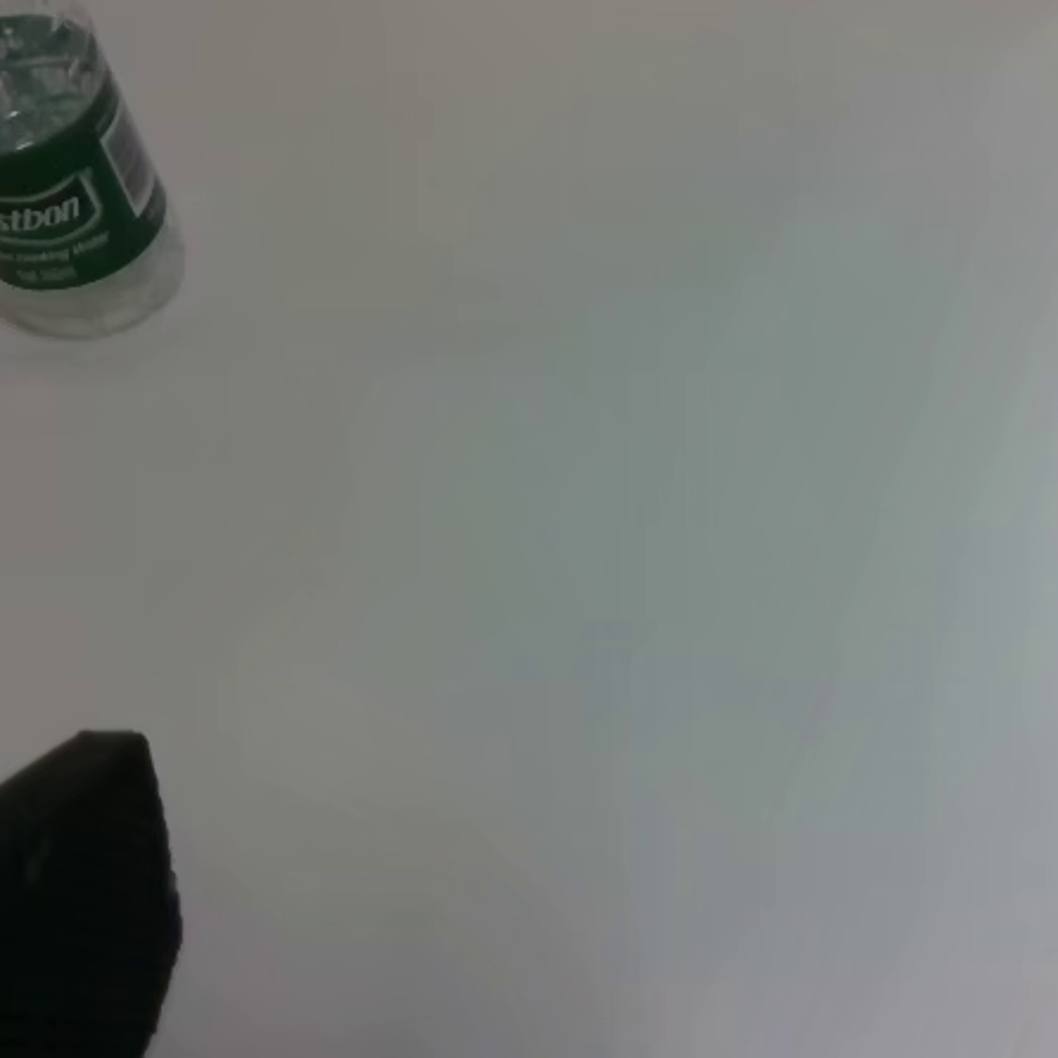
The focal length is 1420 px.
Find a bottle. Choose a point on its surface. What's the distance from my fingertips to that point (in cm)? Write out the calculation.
Where the fingertips would meet: pixel (787, 864), depth ≈ 12.0 cm
Bottle: pixel (55, 179), depth ≈ 34.3 cm
Forward = object depth − fingertip depth = 34.3 − 12.0 = 22.3 cm
Right of the fingertips ≈ -16.5 cm
Down from the fingertips ≈ -10.6 cm
Total distance = √(forward² + right² + down²) = √(22.3² + (-16.5)² + (-10.6)²) = 29.7 cm
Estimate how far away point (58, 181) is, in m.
0.34
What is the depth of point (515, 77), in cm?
47.8
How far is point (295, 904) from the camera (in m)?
0.32
